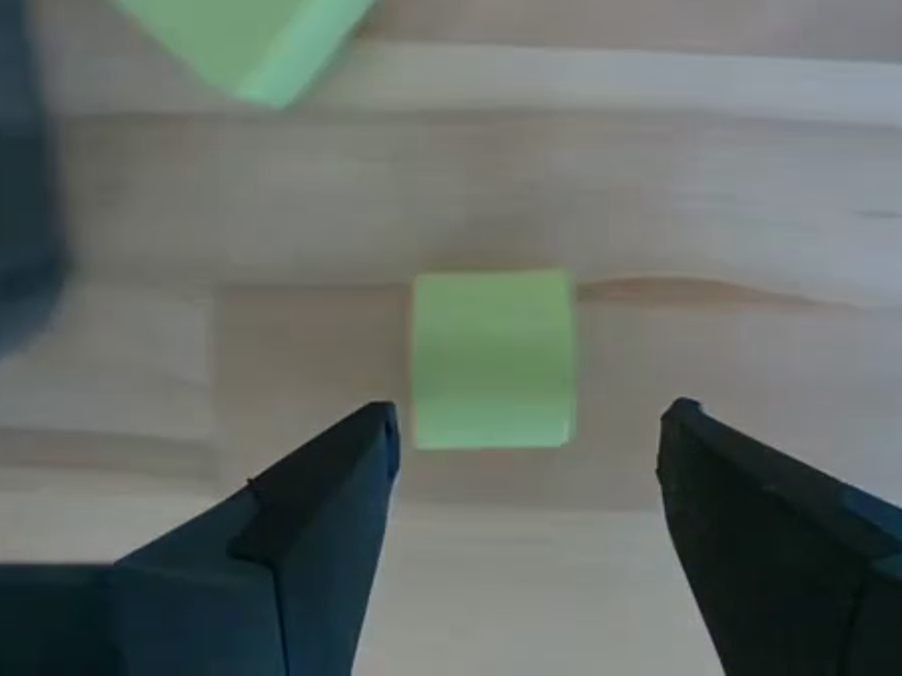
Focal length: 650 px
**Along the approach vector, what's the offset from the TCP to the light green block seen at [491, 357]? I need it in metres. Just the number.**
0.016

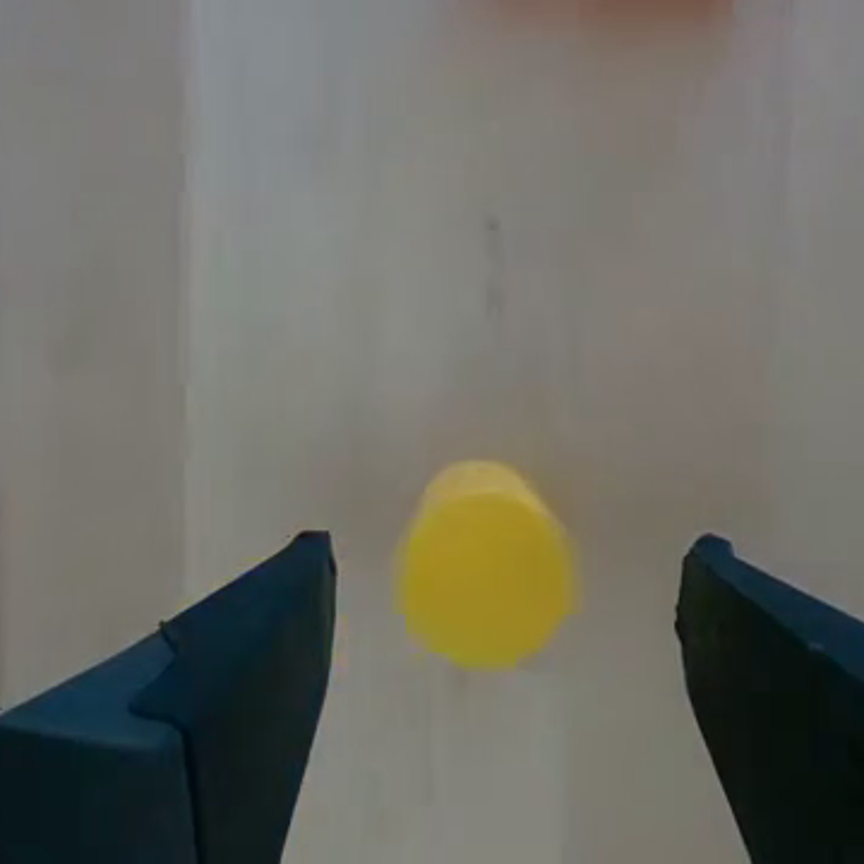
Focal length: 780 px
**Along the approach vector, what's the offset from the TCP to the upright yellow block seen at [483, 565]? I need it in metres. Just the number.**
0.014

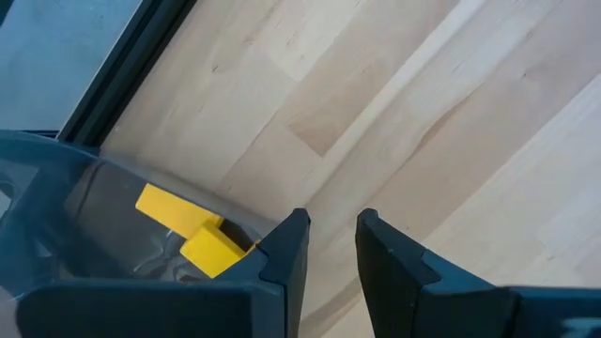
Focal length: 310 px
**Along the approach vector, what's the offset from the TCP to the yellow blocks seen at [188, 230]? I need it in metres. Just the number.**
0.095

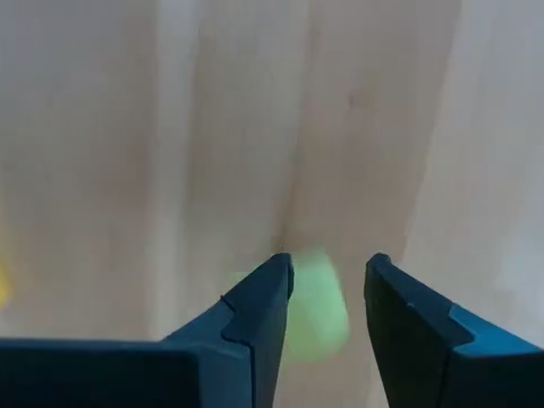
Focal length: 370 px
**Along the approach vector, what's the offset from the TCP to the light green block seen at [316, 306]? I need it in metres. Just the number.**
0.027

